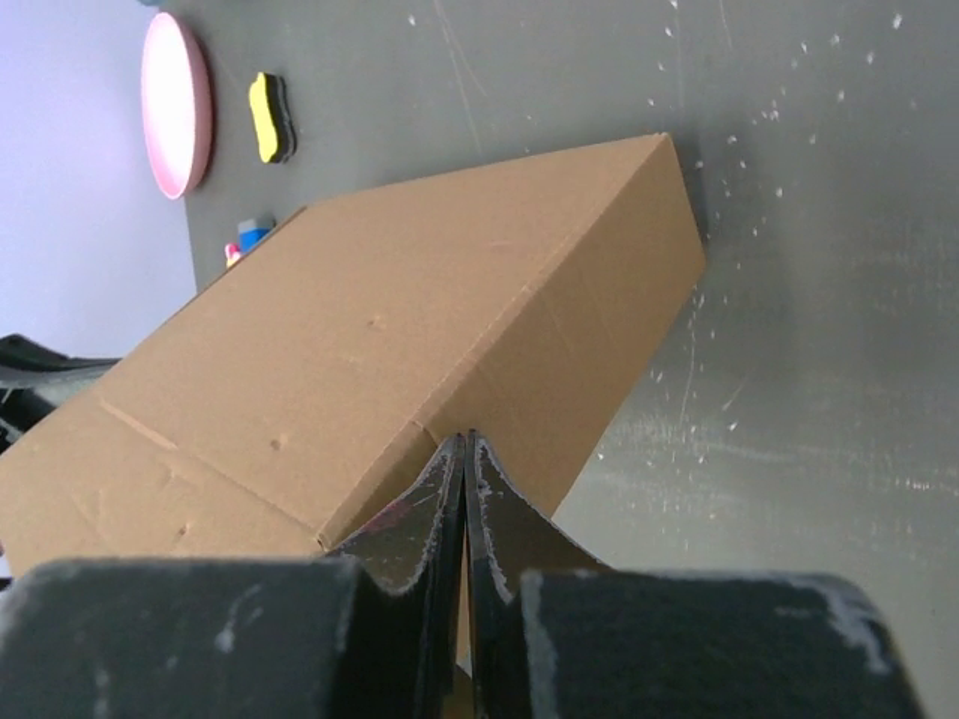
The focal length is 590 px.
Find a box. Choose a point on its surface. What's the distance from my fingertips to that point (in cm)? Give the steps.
Where the fingertips would meet: pixel (464, 444), depth: about 14.9 cm
Box: pixel (501, 298), depth: about 17.5 cm
Forward = object depth - fingertip depth = 17.5 - 14.9 = 2.6 cm
Right of the fingertips: about 1.0 cm
Down from the fingertips: about -4.0 cm
Distance = sqrt(forward^2 + right^2 + down^2) = sqrt(2.6^2 + 1.0^2 + (-4.0)^2) = 4.9 cm
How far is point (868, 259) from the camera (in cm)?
20.5
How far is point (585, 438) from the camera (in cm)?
19.8
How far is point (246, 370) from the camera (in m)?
0.217
